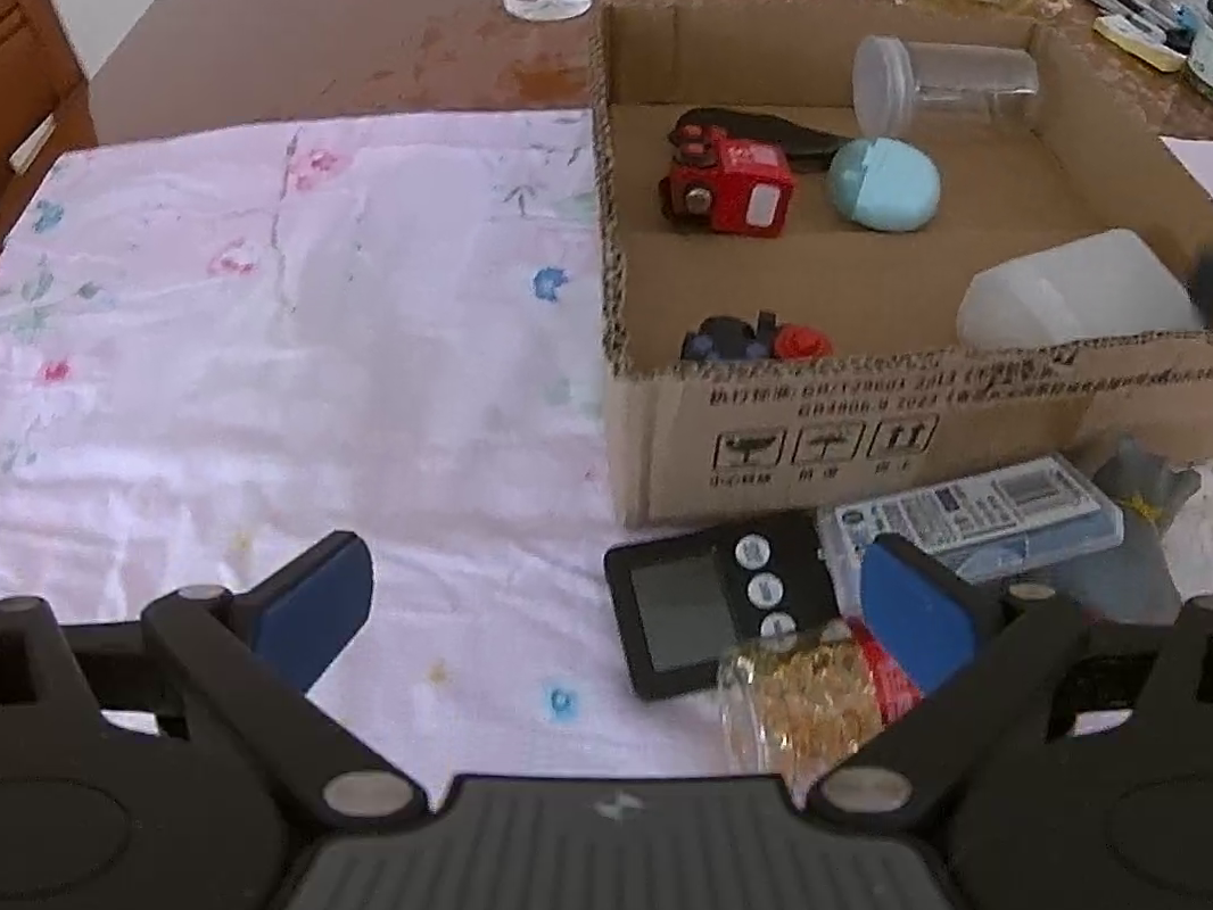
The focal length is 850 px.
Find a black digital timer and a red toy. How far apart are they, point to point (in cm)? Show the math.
Black digital timer: pixel (699, 593), depth ≈ 24.7 cm
Red toy: pixel (725, 182), depth ≈ 32.8 cm
Offset across the image ≈ 13.9 cm
Depth offset = 32.8 − 24.7 = 8.1 cm
Straight-line distance = √(offset across the image² + depth offset²) = √(13.9² + 8.1²) = 16.1 cm
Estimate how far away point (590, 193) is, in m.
0.39
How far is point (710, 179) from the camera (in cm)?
32.9
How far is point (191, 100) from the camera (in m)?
0.46
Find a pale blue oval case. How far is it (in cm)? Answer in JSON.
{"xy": [883, 182], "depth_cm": 34.7}
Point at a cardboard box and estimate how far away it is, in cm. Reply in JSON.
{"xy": [901, 407], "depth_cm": 23.1}
